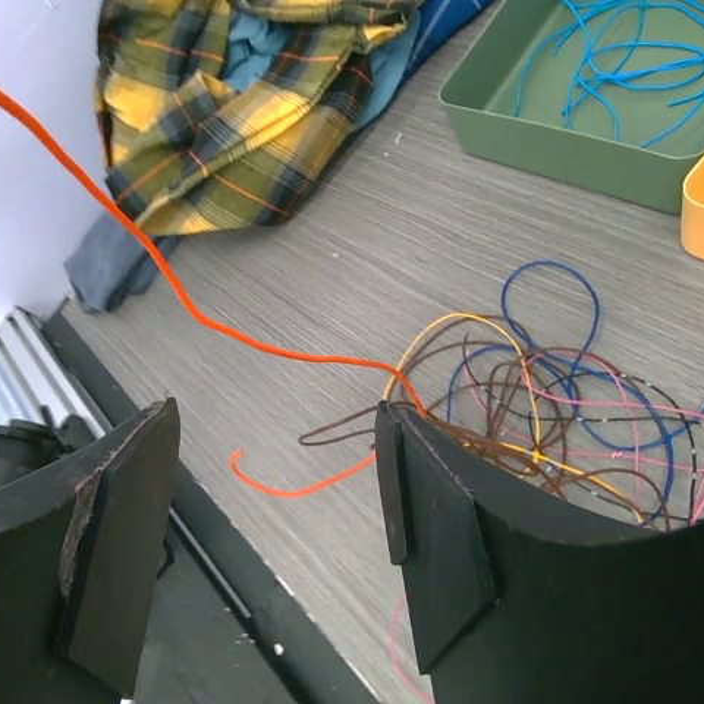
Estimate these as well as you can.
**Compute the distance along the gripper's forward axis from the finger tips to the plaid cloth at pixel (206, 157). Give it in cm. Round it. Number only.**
33

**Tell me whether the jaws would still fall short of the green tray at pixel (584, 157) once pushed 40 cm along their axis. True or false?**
false

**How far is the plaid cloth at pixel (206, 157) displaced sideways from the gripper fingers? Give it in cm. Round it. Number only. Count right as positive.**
-6

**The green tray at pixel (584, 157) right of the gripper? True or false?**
true

